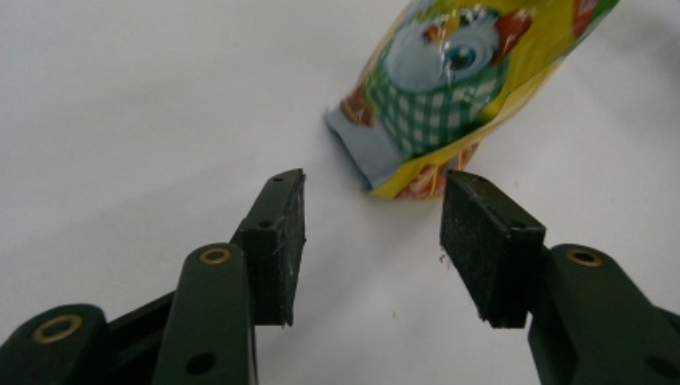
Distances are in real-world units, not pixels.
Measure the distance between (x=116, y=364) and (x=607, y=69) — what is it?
37.1 cm

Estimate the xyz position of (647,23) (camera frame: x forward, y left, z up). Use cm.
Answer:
(34.5, -30.5, 16.9)

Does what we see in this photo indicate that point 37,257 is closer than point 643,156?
Yes

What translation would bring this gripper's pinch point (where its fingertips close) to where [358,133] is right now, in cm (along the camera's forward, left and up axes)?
(4.0, 0.2, 2.8)

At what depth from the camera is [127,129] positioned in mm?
147

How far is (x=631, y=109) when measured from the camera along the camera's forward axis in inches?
10.82

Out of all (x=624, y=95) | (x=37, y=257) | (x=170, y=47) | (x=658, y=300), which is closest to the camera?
(x=37, y=257)

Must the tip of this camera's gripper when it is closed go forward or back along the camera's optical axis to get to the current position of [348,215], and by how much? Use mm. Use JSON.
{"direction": "forward", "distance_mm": 51}

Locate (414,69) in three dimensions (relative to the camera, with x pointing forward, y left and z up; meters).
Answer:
(0.118, -0.025, 0.042)

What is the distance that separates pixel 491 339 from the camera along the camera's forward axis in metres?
0.16

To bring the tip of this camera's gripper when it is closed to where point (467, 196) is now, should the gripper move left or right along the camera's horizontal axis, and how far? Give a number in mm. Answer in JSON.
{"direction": "right", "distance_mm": 22}

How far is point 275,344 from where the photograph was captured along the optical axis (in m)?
0.13

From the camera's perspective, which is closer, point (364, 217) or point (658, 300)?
point (364, 217)

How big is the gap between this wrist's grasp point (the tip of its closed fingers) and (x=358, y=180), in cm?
6.1

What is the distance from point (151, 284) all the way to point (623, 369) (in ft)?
0.44

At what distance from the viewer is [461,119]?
0.10 m

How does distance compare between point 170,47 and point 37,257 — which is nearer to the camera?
point 37,257

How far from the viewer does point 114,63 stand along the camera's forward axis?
6.17 inches

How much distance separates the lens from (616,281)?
62mm

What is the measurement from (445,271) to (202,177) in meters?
0.12

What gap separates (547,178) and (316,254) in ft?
0.52

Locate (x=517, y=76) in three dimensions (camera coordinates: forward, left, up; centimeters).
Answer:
(9.9, -5.0, 3.3)

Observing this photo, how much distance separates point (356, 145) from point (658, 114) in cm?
28.7

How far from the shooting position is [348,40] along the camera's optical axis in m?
0.21

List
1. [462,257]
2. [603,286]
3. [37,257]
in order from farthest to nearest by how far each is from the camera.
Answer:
[37,257]
[462,257]
[603,286]

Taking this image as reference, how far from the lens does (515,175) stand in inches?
8.19

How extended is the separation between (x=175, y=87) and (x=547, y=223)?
0.695ft
